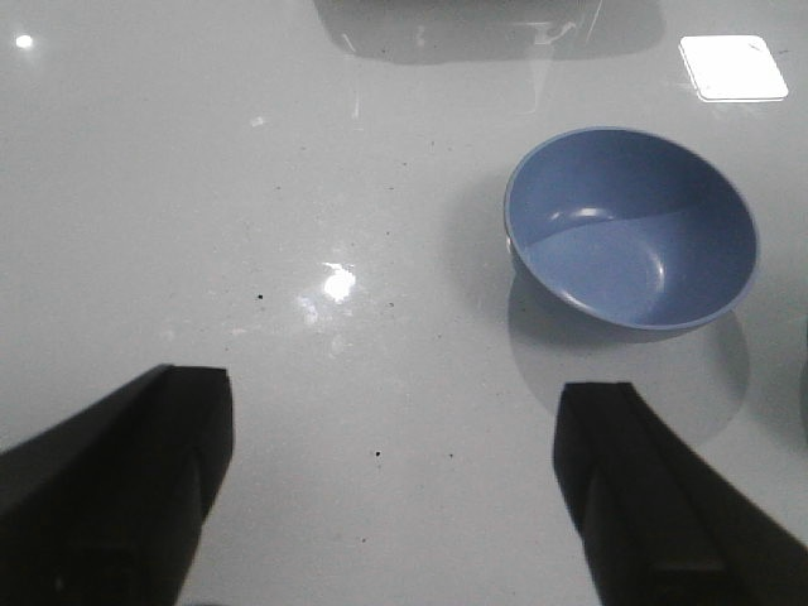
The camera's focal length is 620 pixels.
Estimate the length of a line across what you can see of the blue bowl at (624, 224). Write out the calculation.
Actual size ≈ 13.3 cm
Opposite edges: (508, 185), (754, 273)
Apparent size = sqrt((754 - 508)^2 + (273 - 185)^2) = 261 px
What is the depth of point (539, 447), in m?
0.32
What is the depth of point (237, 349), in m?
0.35
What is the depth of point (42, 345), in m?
0.35
